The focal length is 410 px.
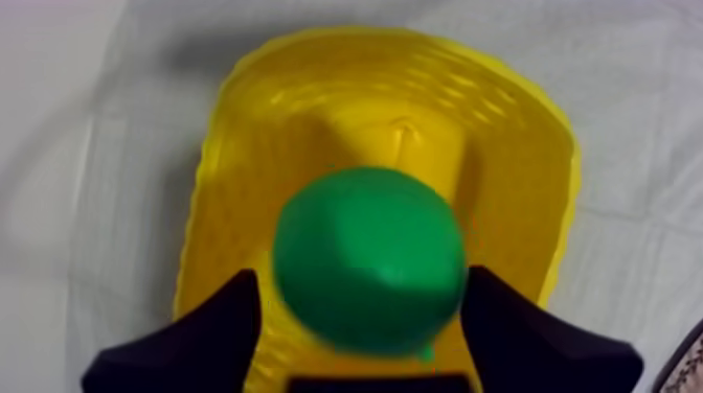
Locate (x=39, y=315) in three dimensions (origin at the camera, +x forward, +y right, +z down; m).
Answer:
(0.330, -0.340, 0.126)

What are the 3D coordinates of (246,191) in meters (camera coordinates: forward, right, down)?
(0.246, -0.065, -0.005)

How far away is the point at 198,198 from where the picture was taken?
0.670 ft

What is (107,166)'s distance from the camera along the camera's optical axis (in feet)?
1.11

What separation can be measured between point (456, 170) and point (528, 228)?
97 millimetres

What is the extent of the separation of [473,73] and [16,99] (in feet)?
1.21

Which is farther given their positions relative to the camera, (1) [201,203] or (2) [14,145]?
(2) [14,145]

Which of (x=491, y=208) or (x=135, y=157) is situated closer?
(x=491, y=208)

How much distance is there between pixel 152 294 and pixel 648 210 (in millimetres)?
445

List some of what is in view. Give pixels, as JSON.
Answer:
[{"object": "pear", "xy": [369, 260]}]

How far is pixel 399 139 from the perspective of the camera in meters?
0.30

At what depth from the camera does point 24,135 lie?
11.03 inches

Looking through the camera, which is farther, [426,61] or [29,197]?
[29,197]

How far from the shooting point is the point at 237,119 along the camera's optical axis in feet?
0.72

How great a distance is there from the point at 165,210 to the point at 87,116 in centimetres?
13.7

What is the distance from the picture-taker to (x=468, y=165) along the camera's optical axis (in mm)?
292

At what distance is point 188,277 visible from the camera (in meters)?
0.21

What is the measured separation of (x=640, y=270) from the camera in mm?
277
